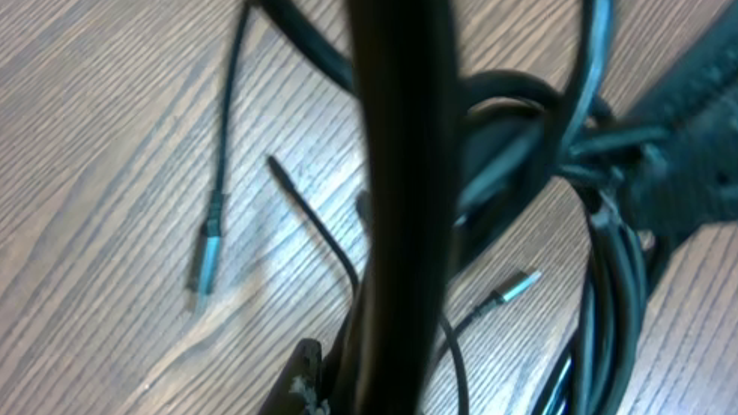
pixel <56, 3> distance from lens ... 32.2 cm
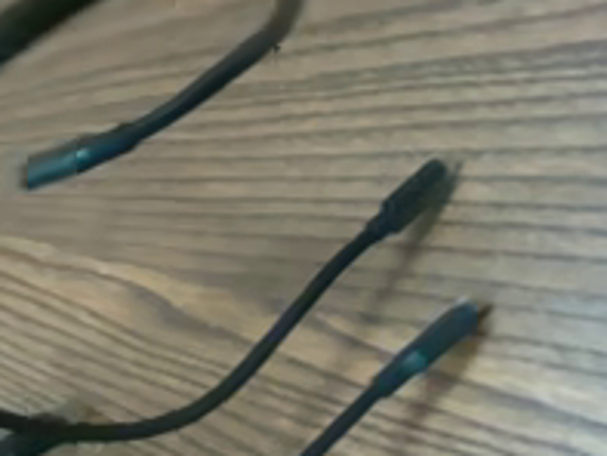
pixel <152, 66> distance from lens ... 38.9 cm
